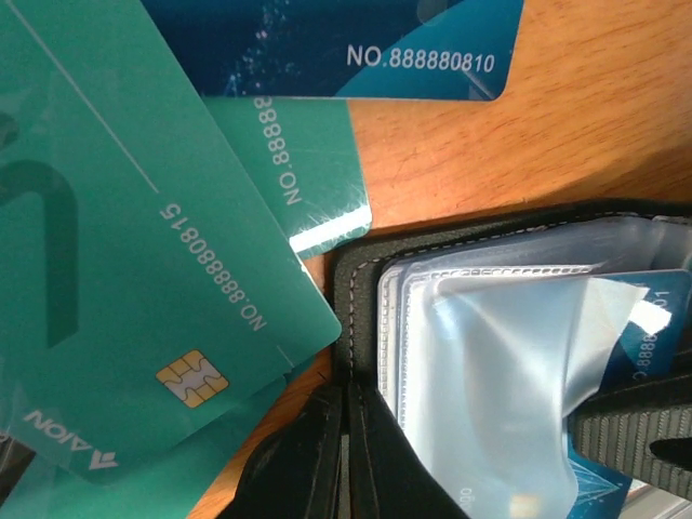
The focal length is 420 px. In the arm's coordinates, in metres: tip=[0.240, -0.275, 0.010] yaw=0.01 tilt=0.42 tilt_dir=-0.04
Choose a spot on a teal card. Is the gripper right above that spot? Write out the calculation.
Teal card: at (149, 267)
Where the gripper would land: (345, 406)
Error right in the image ≈ -0.033 m
Error up in the image ≈ 0.043 m
Image right, in the arm's axes = (cos(yaw), sin(yaw)) = (cos(0.01), sin(0.01)) = (1.000, 0.010)
Image up, in the arm's axes = (-sin(yaw), cos(yaw)) = (-0.010, 1.000)
Move = error right · image right + error up · image up = -0.033 · (1.000, 0.010) + 0.043 · (-0.010, 1.000) = (-0.033, 0.043) m
Target = tip + move = (0.240, -0.275) + (-0.033, 0.043) = (0.207, -0.232) m
Length of the move = √((-0.033)² + 0.043²) = 0.054 m
Lined up (within 0.02 m)? 0.054 ≥ 0.02, so no
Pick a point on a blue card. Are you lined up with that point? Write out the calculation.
Blue card: at (395, 49)
Where the gripper would land: (345, 406)
Error right in the image ≈ 0.008 m
Error up in the image ≈ 0.072 m
Image right, in the arm's axes = (cos(yaw), sin(yaw)) = (cos(0.01), sin(0.01)) = (1.000, 0.010)
Image up, in the arm's axes = (-sin(yaw), cos(yaw)) = (-0.010, 1.000)
Move = error right · image right + error up · image up = 0.008 · (1.000, 0.010) + 0.072 · (-0.010, 1.000) = (0.007, 0.072) m
Target = tip + move = (0.240, -0.275) + (0.007, 0.072) = (0.247, -0.203) m
Length of the move = √(0.007² + 0.072²) = 0.072 m
Lined up (within 0.02 m)? 0.072 ≥ 0.02, so no
